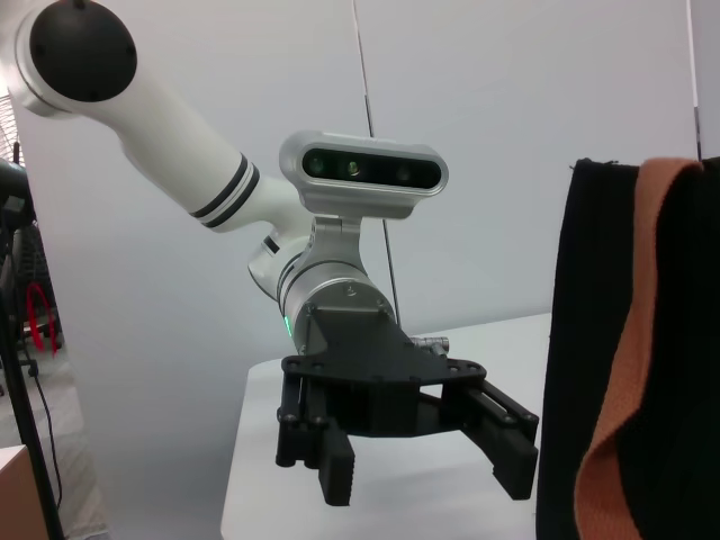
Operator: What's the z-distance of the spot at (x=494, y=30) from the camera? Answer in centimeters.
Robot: 81.9 centimeters.
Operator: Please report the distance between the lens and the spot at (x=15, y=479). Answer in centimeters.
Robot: 129.0 centimeters.
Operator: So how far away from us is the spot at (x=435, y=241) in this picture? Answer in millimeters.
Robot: 849 millimeters.
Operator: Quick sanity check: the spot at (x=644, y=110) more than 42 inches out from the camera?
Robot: Nope.
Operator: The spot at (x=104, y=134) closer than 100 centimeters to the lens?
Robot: Yep.
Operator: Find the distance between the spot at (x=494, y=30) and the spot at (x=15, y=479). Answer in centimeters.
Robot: 115.9 centimeters.
